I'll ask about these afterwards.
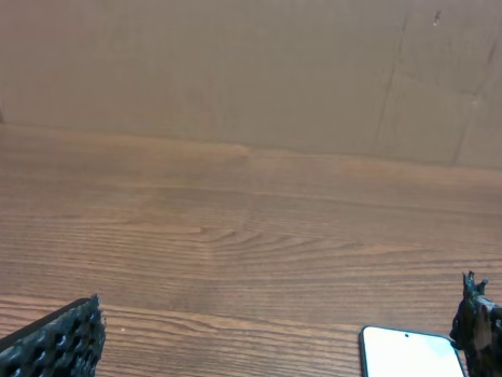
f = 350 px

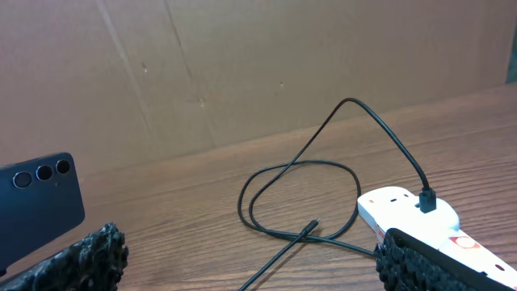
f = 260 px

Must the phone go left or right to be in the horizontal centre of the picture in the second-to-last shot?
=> Left
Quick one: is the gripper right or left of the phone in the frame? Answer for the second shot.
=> Right
